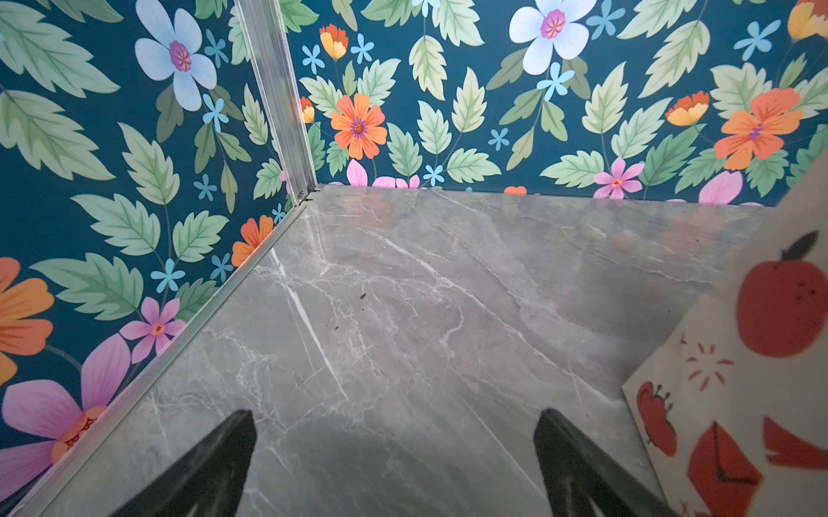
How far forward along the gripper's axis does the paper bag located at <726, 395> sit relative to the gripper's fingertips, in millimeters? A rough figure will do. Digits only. 18
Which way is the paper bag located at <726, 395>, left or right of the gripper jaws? right
